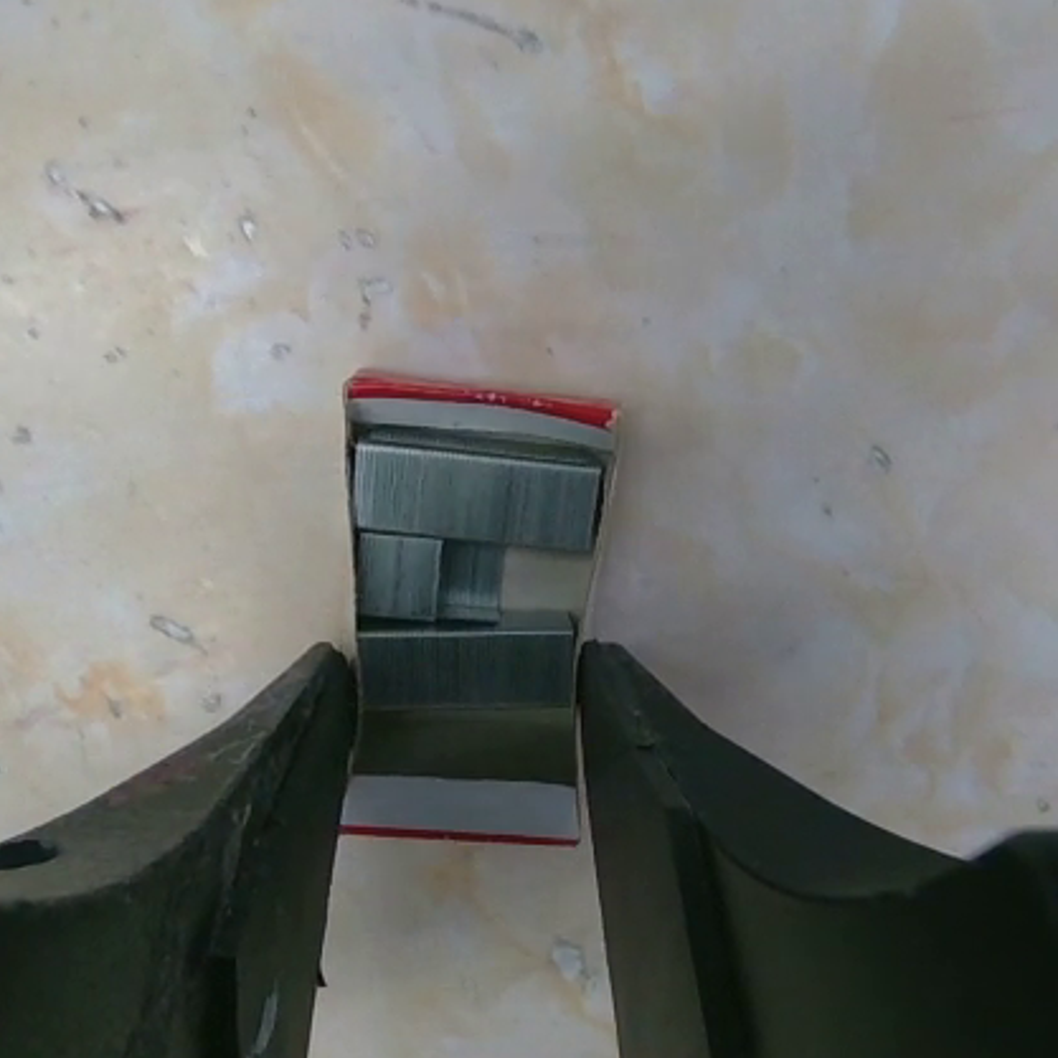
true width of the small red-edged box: 34 mm
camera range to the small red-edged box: 136 mm
